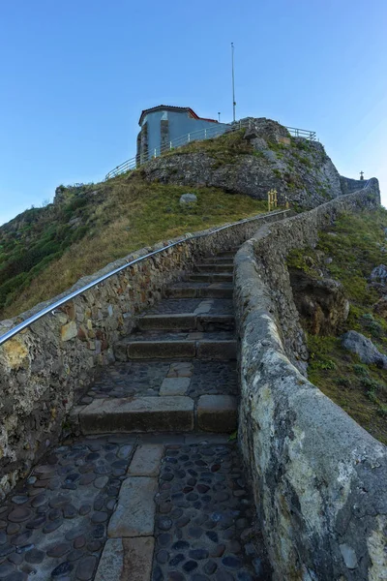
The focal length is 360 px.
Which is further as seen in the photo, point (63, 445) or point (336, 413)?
point (63, 445)

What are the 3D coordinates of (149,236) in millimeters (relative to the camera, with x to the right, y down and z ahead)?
(-1472, -1795, 12180)

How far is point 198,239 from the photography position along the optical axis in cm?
948

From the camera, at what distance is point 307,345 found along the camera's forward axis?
807 cm

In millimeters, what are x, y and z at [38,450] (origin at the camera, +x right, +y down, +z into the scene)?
(-1159, 1195, 2719)

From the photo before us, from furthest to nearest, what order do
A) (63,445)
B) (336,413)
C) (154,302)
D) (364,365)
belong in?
(364,365), (154,302), (63,445), (336,413)

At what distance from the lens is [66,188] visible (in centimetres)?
3184

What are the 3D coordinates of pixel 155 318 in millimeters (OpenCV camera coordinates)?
(-551, 397, 5250)

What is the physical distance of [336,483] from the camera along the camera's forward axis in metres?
1.14

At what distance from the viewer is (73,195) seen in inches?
1118

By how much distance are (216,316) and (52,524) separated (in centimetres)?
329

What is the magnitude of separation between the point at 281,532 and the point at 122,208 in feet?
59.7

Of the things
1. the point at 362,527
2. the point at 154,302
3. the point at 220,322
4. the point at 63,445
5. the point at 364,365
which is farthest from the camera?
the point at 364,365

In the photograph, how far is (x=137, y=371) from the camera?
412cm

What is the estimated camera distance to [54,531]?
2.10 meters

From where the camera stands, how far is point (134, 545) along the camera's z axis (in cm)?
198

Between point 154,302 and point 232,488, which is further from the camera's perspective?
point 154,302

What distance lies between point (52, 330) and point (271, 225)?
820cm

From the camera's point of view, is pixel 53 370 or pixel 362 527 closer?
pixel 362 527

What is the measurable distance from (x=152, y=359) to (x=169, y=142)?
32706mm

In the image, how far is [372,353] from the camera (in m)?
8.15

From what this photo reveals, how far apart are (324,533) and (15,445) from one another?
2113 mm

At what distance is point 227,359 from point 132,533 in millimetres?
2471
